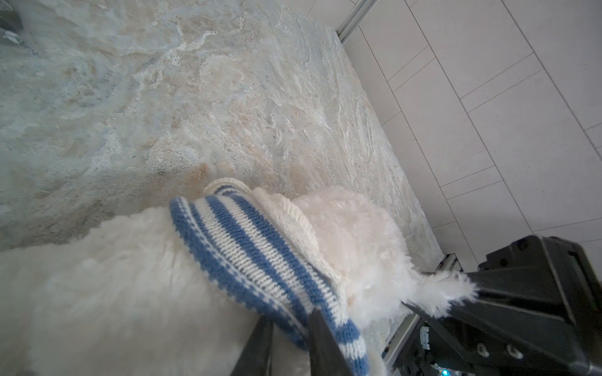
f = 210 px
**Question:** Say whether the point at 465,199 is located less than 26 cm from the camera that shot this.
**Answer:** no

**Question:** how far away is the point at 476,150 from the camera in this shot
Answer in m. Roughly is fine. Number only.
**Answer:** 0.53

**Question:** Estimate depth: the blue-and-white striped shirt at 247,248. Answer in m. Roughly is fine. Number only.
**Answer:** 0.09

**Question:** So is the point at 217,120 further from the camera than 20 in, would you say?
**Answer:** no

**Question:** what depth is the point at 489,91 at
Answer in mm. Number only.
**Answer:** 489

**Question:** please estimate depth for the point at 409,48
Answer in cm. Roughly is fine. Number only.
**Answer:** 58

